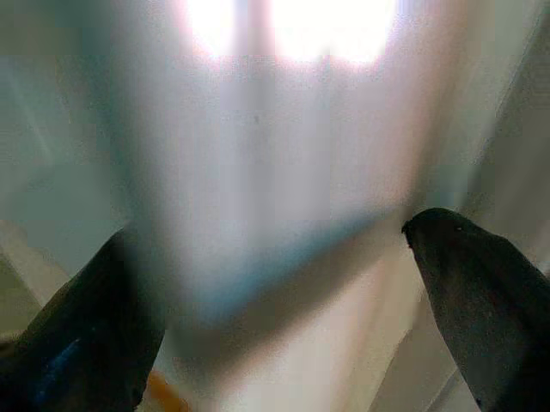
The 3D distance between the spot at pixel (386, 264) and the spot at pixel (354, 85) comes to two inches.
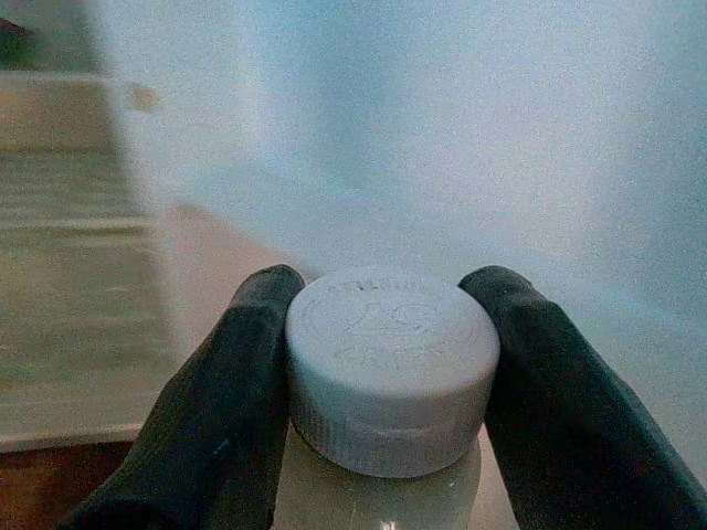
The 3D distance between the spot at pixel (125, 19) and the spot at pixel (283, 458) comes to nine inches.
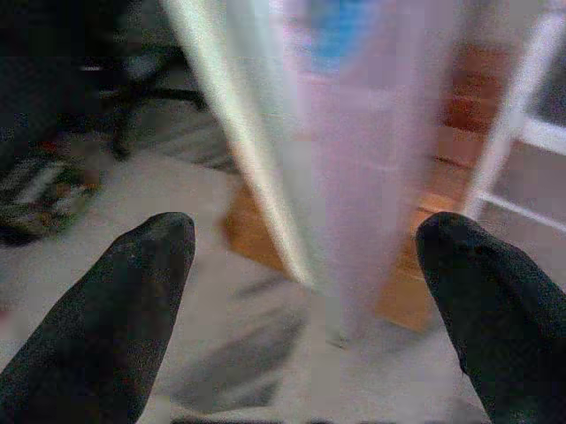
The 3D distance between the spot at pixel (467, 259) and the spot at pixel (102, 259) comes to three inches.
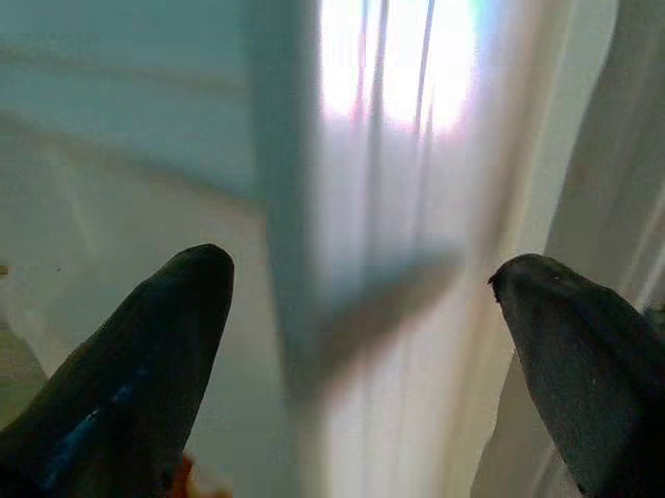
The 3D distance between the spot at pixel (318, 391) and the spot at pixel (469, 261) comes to two inches.
